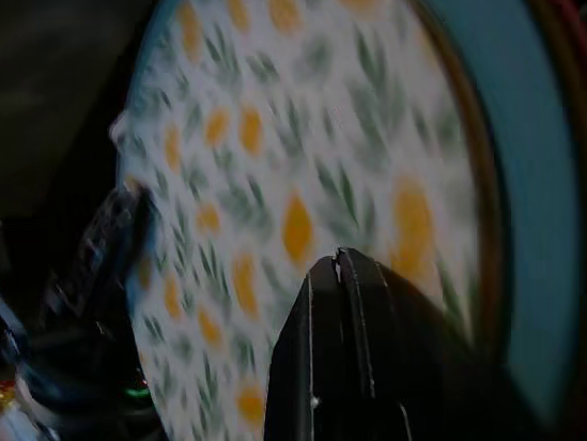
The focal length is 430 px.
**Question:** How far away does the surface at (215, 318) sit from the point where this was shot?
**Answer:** It's roughly 169 millimeters from the lens.

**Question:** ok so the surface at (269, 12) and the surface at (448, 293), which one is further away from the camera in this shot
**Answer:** The more distant is the surface at (269, 12).

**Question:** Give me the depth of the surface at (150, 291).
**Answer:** Looks like 206 millimeters.

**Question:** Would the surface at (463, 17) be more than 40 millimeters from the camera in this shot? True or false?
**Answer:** true

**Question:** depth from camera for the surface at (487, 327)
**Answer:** It's 84 millimeters away.

